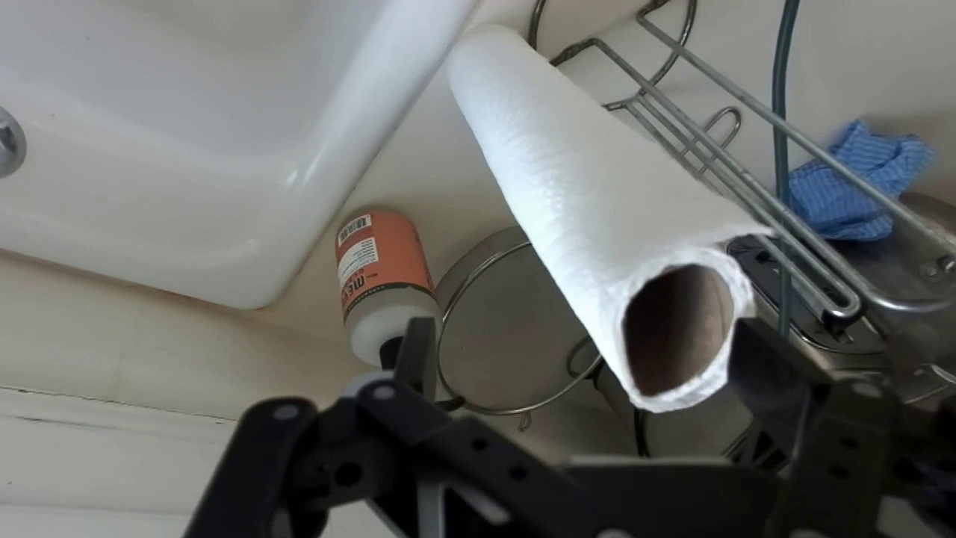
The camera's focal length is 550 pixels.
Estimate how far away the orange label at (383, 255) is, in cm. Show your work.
Actual size ≈ 6.2 cm
Edges: (338, 268), (421, 246)
Apparent size = √((421 - 338)² + (268 - 246)²) = 86 px
Distance from the camera = focal length × actual size / apparent size = 550 × 6.2 / 86 = 39.7 cm
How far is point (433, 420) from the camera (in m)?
0.102
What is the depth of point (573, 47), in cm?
38.8
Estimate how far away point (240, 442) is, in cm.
9.8
